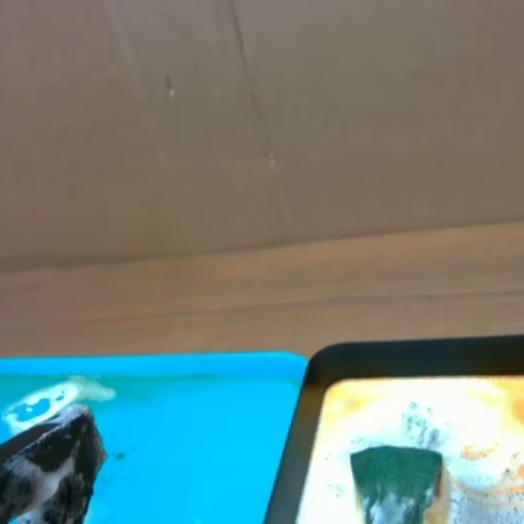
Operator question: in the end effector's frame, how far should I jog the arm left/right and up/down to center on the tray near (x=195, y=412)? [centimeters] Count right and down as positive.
(-10.1, 19.4)
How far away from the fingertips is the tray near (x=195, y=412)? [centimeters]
30.8
